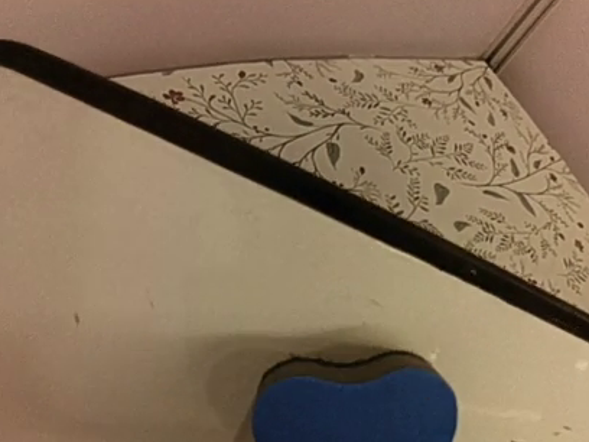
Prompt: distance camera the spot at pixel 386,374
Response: 8.2 cm

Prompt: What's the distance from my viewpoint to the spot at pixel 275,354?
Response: 9.8 cm

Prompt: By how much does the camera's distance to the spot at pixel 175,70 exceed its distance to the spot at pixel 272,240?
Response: 35.1 cm

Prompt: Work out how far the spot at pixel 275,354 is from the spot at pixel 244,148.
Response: 4.1 cm

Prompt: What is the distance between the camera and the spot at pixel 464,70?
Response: 64.7 cm

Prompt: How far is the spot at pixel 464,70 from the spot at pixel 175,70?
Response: 41.1 cm

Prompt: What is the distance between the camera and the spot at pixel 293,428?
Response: 8.1 cm

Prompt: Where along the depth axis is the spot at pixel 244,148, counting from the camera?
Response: 9.1 cm

